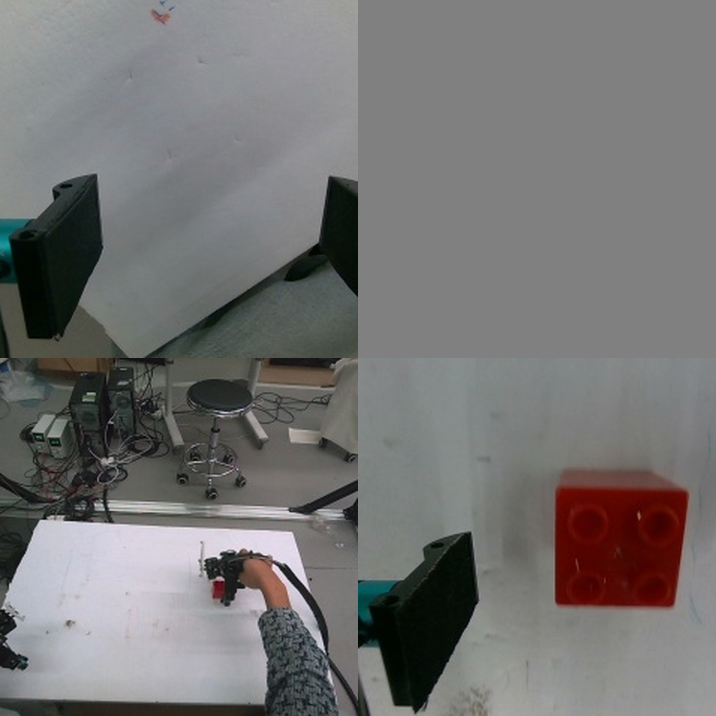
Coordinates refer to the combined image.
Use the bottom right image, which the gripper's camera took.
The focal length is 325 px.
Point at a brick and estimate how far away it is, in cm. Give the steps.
Location: (621, 539)
Edges: (556, 537), (683, 540)
Span in pixels = √((683 - 556)² + (540 - 537)²) = 127 px
True span ≈ 2.9 cm
Depth = focal length × true span / span in pixels = 325 × 2.9 / 127 = 7.4 cm
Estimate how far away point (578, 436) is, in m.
0.11
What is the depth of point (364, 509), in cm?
11.8
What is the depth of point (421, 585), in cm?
7.0
